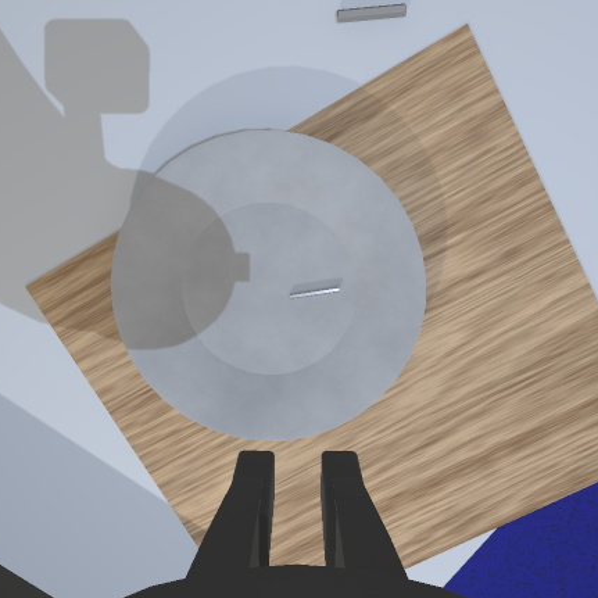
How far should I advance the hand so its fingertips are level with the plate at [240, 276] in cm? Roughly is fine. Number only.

25

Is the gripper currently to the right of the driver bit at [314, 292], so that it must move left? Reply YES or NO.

NO

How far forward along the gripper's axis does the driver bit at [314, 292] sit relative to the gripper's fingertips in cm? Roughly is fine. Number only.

25

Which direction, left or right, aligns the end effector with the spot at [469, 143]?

right

